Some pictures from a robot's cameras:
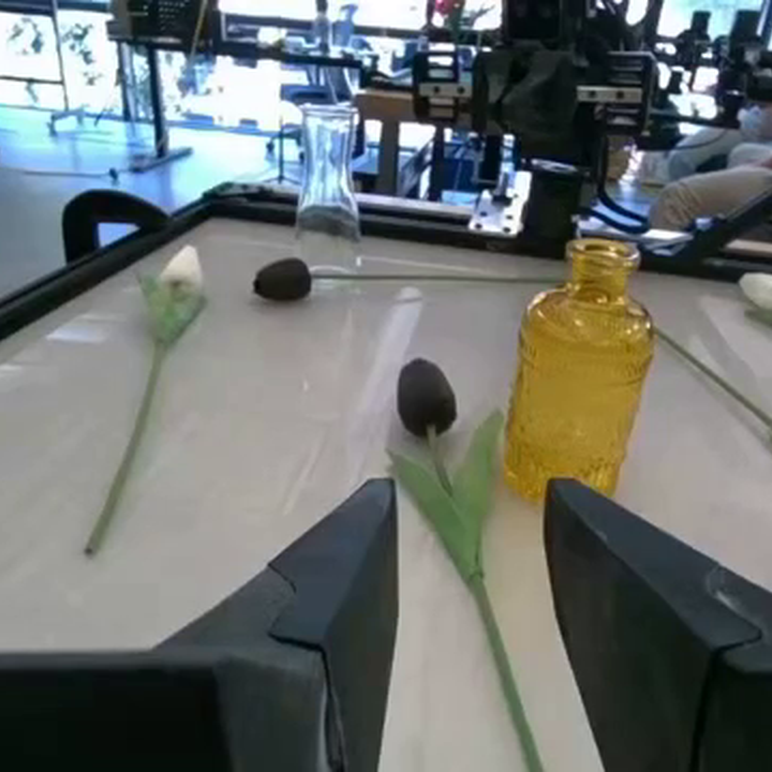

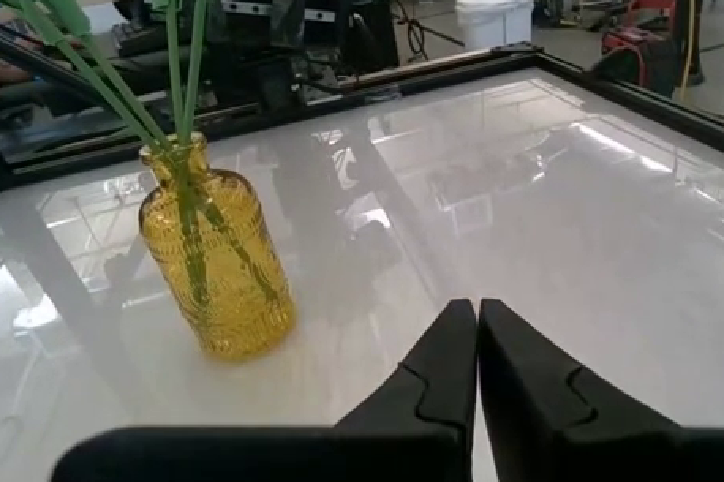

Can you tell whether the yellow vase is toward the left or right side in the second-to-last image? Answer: Right.
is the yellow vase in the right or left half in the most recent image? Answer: Left.
